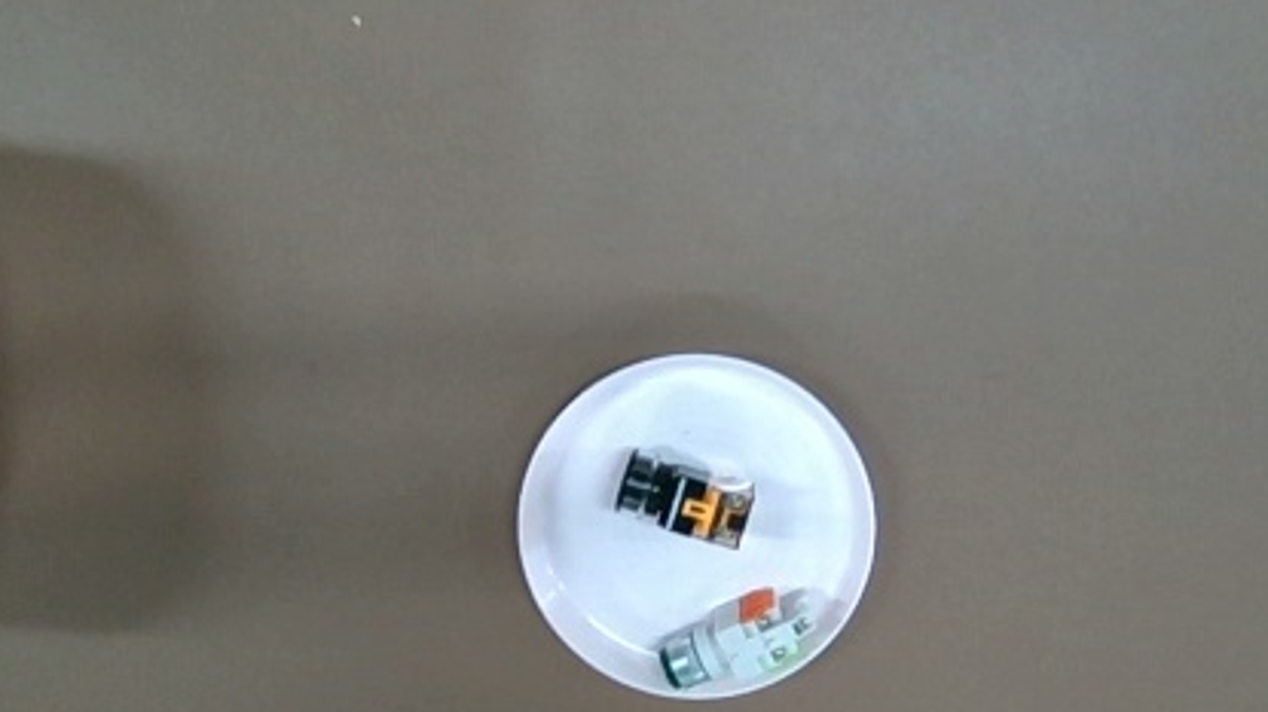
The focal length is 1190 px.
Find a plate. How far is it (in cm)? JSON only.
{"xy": [615, 585], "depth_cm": 63.4}
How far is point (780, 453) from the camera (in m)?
0.617
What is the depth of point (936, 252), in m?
0.602
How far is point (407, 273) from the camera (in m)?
0.608
